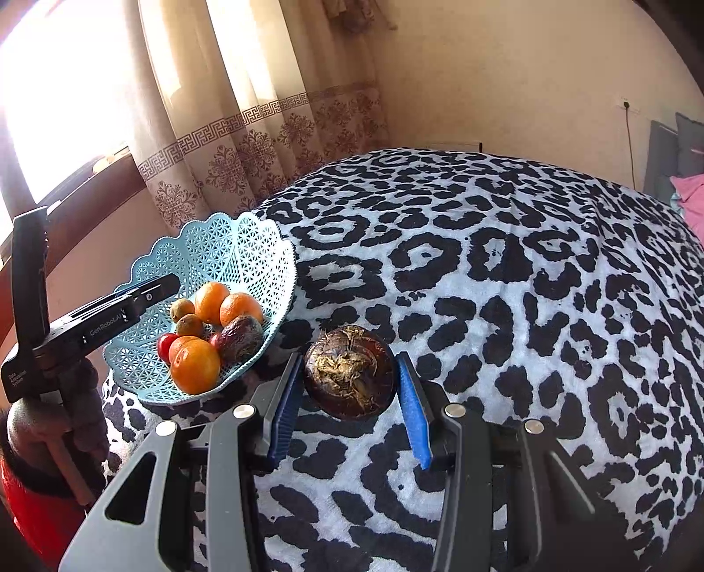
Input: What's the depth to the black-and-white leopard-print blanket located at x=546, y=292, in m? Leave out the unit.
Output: 0.191
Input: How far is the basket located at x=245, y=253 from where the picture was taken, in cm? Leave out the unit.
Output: 28.3
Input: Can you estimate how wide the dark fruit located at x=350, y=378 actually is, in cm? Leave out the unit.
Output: 3.9
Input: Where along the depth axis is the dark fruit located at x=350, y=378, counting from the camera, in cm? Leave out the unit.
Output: 10.2
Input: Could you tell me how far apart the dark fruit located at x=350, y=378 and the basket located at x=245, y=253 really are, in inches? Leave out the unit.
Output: 8.9
